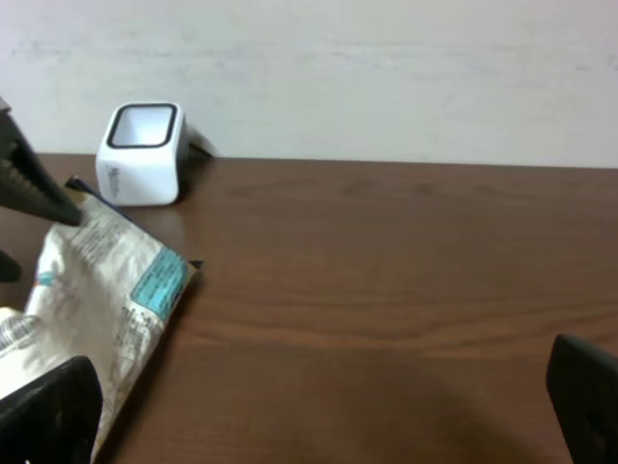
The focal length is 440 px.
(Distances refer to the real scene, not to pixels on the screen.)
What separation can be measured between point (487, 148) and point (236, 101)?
1.101 feet

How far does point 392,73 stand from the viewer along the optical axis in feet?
1.76

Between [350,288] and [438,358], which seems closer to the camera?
[438,358]

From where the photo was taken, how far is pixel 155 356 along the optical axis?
316mm

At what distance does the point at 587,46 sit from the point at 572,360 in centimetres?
55.4

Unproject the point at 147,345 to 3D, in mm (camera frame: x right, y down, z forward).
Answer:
(-107, 75, 291)

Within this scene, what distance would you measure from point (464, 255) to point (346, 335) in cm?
15.7

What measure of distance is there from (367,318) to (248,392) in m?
0.11

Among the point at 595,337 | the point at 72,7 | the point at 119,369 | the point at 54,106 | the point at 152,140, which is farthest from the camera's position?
the point at 54,106

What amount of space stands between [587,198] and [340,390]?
1.318 ft

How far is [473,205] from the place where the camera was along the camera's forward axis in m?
0.50

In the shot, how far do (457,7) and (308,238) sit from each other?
1.035ft

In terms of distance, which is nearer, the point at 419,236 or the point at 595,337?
the point at 595,337

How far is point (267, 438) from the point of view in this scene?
10.31 inches

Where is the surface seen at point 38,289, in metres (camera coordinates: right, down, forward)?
(-0.152, 0.032, 0.247)

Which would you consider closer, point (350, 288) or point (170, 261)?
point (170, 261)

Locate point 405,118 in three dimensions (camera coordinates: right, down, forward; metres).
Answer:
(0.125, -0.146, 0.565)

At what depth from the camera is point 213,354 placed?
1.040 ft

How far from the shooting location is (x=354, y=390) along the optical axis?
29.0 cm

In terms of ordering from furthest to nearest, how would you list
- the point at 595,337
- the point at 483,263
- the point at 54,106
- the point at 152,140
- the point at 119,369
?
the point at 54,106
the point at 152,140
the point at 483,263
the point at 595,337
the point at 119,369

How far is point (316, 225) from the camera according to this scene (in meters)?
0.47

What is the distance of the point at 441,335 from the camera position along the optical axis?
1.082ft

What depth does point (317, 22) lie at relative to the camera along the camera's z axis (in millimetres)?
516
